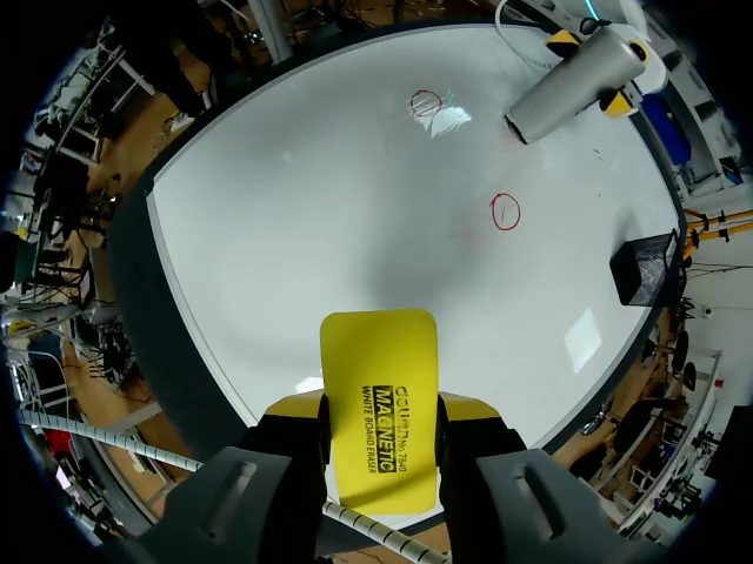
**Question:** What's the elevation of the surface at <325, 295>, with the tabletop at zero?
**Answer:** 0 centimeters.

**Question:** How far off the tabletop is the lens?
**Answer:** 22 centimeters.

